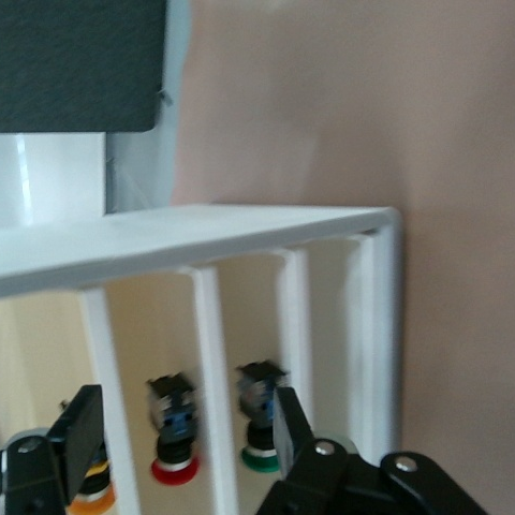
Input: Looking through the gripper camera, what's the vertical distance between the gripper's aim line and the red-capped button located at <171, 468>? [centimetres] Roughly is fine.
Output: 11 centimeters down
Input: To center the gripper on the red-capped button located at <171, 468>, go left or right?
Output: left
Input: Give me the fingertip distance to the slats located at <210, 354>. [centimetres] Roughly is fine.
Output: ~10 centimeters
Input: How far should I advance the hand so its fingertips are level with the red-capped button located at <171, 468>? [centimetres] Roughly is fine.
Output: ~15 centimeters
